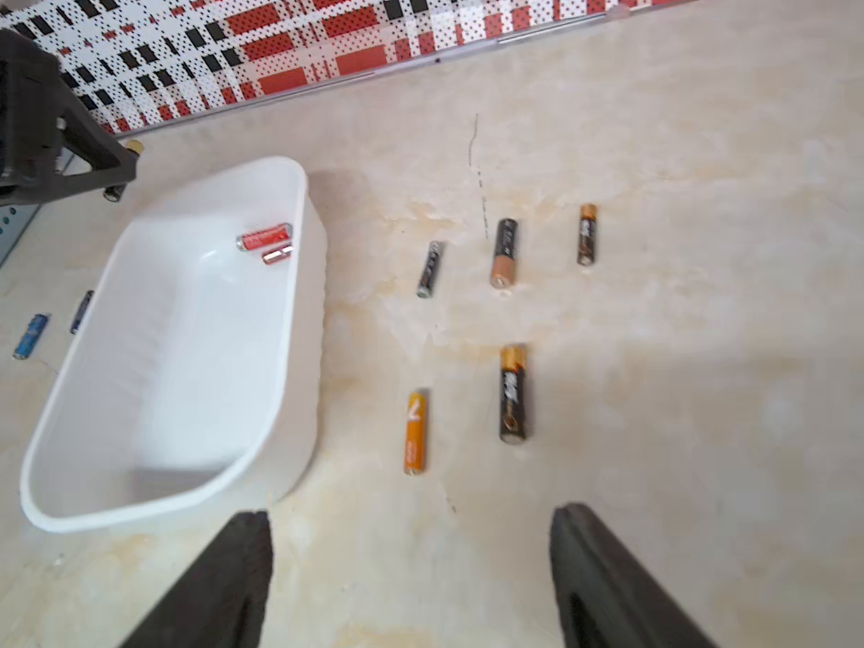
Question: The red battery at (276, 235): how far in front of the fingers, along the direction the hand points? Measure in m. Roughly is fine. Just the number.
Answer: 0.31

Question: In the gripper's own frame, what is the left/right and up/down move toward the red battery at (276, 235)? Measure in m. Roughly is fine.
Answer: left 0.11; down 0.06

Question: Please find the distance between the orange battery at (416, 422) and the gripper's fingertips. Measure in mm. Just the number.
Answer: 178

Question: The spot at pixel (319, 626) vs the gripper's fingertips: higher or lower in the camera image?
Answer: lower

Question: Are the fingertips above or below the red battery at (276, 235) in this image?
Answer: below

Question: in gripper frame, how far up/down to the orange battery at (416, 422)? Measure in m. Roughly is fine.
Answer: down 0.10

